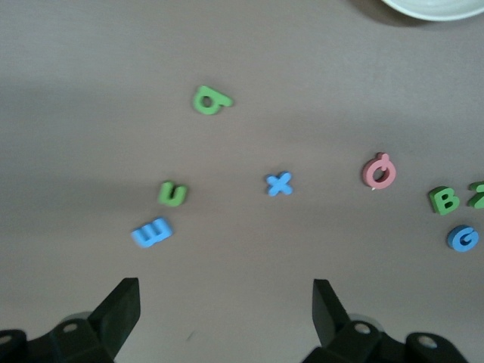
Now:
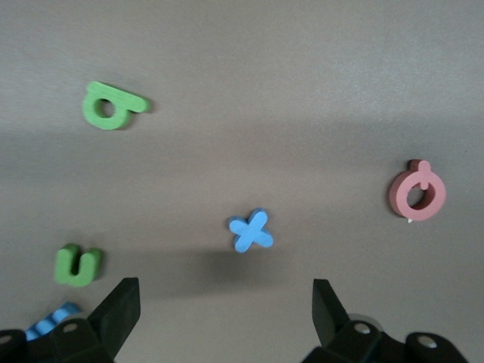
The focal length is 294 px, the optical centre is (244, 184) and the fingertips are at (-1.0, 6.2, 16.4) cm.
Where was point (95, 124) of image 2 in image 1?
[200, 110]
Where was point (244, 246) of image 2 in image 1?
[273, 193]
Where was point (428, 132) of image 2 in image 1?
[390, 137]
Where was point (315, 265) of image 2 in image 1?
[314, 209]
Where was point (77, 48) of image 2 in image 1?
[195, 65]
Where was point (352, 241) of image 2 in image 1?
[338, 197]
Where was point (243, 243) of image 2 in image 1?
[274, 191]
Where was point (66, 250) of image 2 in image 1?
[168, 184]
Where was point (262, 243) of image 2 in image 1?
[285, 192]
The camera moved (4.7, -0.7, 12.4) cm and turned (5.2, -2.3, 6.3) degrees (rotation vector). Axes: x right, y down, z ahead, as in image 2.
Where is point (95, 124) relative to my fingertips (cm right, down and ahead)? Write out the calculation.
Match in image 1: (200, 110)
Lens distortion: small
With the camera's turn undone = (200, 110) rotated by (-5.2, 2.3, -6.3) degrees = (206, 143)
Shift in x = 206 - 95 = 111 px
Pixels from centre = 206 - 244 = -38 px
Depth = (focal length * move right - pixels from centre * move ahead) / shift = (294 * 4.7 - (-38) * 12.4) / 111 = (1381.8 - (-471.2)) / 111 = 1853 / 111 = 16.7 cm
Right of the camera = (x - centre x) * depth / focal length = (95 - 244) * 16.7 / 294 = -8.5 cm
Down from the camera = (y - centre y) * depth / focal length = (124 - 184) * 16.7 / 294 = -3.4 cm
Offset = (right, down, depth) - fingertips = (-8.5, -3.4, 16.7) - (-1.0, 6.2, 16.4) = (-7.5, -9.6, 0.3) cm
Between the fingers? no
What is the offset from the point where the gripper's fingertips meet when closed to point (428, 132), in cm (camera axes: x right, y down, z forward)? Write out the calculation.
Match in image 1: (390, 137)
Lens distortion: small
With the camera's turn undone = (390, 137) rotated by (-5.2, 2.3, -6.3) degrees = (398, 147)
Shift in x = 398 - 428 = -30 px
Pixels from centre = 398 - 244 = 154 px
Depth = (focal length * move right - pixels from centre * move ahead) / shift = (294 * 4.7 - 154 * 12.4) / (-30) = (1381.8 - 1909.6) / (-30) = -527.8 / (-30) = 17.6 cm
Right of the camera = (x - centre x) * depth / focal length = (428 - 244) * 17.6 / 294 = 11.0 cm
Down from the camera = (y - centre y) * depth / focal length = (132 - 184) * 17.6 / 294 = -3.1 cm
Offset = (right, down, depth) - fingertips = (11.0, -3.1, 17.6) - (-1.0, 6.2, 16.4) = (12.0, -9.3, 1.2) cm
Between the fingers? no
